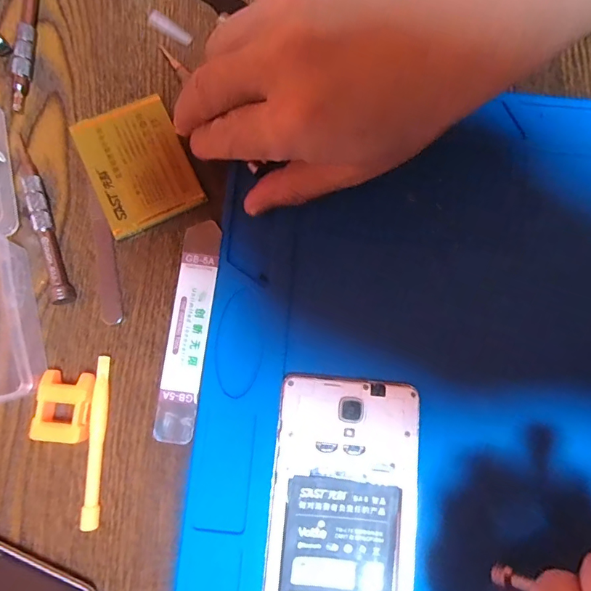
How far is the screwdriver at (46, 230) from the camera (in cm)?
24.5
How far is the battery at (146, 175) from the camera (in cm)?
25.3
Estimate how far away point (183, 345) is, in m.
0.233
